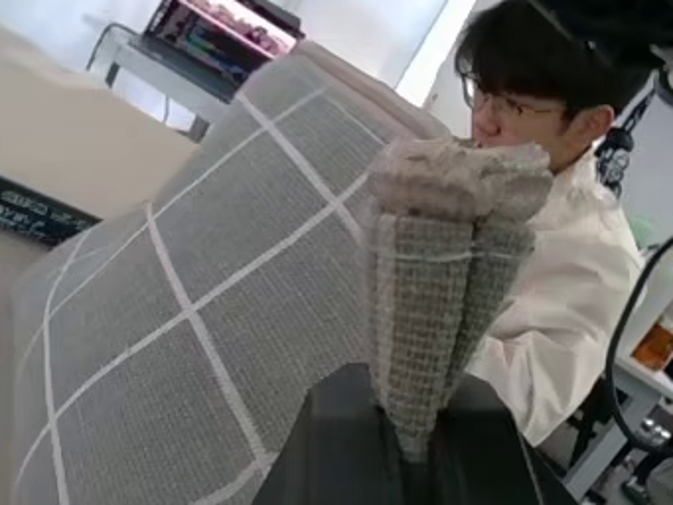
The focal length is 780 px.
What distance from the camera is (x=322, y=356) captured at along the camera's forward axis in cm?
14.9

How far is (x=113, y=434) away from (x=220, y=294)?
0.037 metres

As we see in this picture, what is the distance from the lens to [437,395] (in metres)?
0.075

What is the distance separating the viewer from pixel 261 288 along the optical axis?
0.540 ft

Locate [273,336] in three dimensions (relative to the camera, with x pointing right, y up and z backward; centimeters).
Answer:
(-1.3, -1.7, -15.5)

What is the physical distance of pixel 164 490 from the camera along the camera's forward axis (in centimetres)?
14.0

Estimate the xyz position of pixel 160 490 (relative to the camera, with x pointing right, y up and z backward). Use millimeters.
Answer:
(-33, -44, -141)

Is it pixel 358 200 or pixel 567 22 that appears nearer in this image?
pixel 358 200

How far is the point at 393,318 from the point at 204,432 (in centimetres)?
8.4

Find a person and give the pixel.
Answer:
(551, 247)

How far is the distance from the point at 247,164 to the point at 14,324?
0.095 m

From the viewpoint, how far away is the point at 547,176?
0.074 meters

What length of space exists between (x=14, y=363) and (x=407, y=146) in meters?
0.173

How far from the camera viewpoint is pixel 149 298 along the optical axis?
18.7 cm

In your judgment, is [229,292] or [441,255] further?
[229,292]

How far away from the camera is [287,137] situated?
0.650 feet

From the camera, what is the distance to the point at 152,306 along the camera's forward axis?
7.22 inches

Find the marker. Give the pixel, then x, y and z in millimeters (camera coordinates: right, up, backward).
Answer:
(0,202), at (-132, 20, -306)
